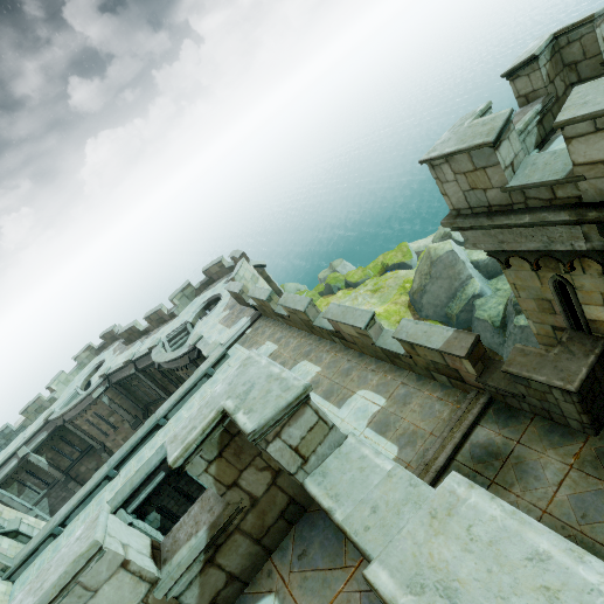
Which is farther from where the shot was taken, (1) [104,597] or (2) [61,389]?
(2) [61,389]

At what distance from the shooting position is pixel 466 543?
1648mm

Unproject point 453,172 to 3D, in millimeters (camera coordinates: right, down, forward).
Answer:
(2503, -2152, 6347)

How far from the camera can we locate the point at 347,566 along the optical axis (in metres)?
3.46

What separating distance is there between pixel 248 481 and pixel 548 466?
6.64 meters

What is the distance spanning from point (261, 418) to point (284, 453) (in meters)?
0.43

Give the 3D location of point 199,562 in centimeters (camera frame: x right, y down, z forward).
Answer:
(-100, 251, 357)

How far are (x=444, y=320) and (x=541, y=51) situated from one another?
22.4 metres

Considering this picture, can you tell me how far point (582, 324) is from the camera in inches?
286

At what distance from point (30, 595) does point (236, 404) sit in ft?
7.89

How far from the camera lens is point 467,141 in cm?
583

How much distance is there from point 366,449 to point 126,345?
34.9m

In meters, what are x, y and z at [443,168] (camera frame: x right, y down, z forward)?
(2.36, -2.24, 6.42)

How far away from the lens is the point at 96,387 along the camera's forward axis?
30.2 m

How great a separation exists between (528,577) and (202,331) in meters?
24.3

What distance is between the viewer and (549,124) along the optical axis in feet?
23.6

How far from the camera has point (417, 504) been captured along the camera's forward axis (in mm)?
2734

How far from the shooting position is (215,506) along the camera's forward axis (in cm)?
382

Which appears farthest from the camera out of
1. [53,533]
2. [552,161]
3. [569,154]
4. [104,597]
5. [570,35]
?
[53,533]

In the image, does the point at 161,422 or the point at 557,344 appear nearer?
the point at 557,344

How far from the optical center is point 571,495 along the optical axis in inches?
274

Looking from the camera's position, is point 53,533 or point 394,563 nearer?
point 394,563

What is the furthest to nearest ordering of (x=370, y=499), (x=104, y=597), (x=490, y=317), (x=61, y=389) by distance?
(x=61, y=389), (x=490, y=317), (x=104, y=597), (x=370, y=499)
